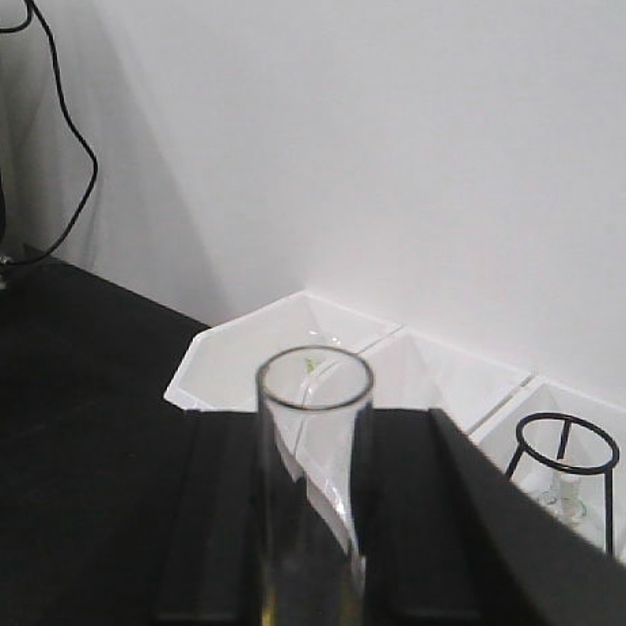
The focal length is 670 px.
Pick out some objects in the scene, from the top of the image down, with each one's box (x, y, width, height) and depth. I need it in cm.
- white plastic bin: [164, 292, 237, 119], 77.1 cm
- white plastic bin: [364, 329, 166, 104], 76.9 cm
- black wire ring stand: [505, 413, 116, 144], 55.4 cm

